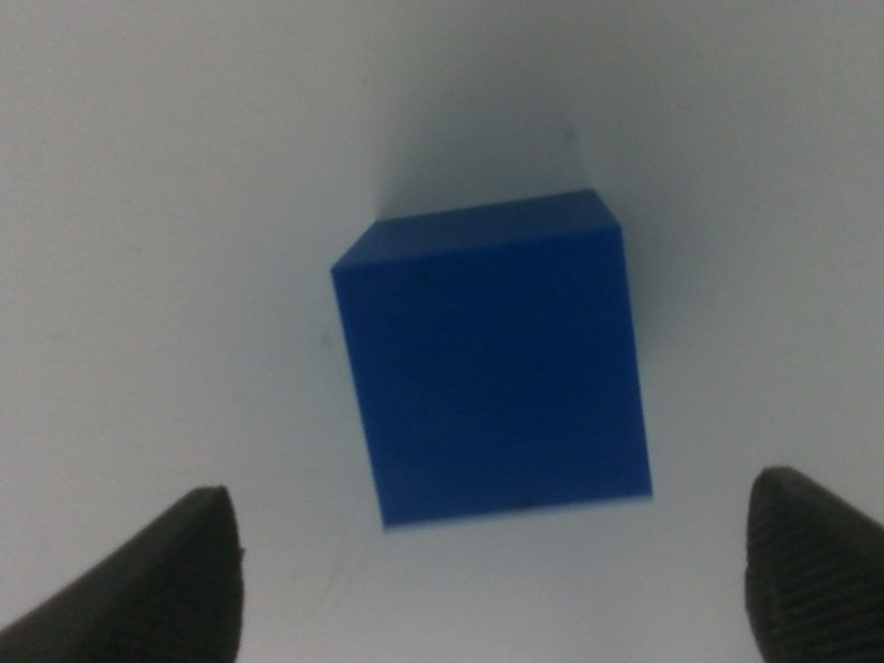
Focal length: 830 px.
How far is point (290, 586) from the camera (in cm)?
21.7
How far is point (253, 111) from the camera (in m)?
0.185
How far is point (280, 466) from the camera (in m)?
0.209
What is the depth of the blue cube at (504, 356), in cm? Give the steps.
Actual size ~ 5.0 cm
Edges: (353, 374), (635, 341)
Apparent size = sqrt((635 - 353)**2 + (374 - 341)**2) = 284 px
Distance = focal length * actual size / apparent size = 830 * 5.0 / 284 = 14.6 cm
